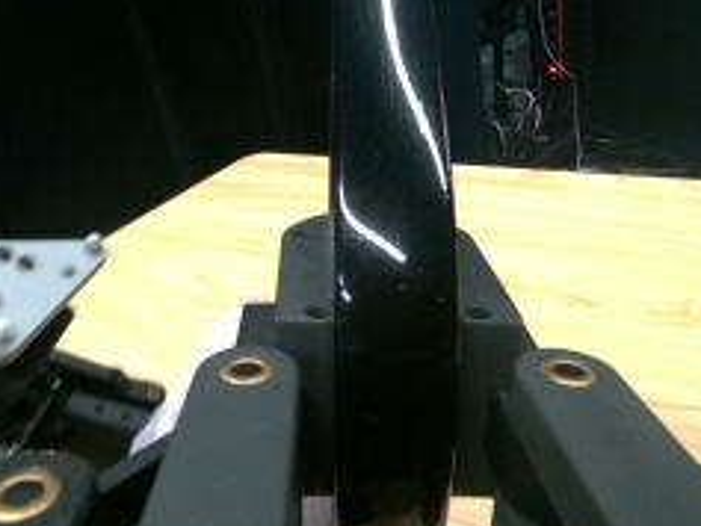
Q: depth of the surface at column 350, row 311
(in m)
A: 0.074 metres or so.
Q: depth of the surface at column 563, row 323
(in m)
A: 0.365 metres or so.
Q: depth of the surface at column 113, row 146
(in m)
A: 1.237 metres or so.
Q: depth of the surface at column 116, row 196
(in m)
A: 1.266 metres or so.
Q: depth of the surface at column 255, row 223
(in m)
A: 0.567 metres or so.
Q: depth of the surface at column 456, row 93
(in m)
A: 1.528 metres or so.
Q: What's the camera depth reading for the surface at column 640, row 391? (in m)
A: 0.311 metres from the camera.
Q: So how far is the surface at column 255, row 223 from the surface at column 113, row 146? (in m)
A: It comes to 0.795 metres.
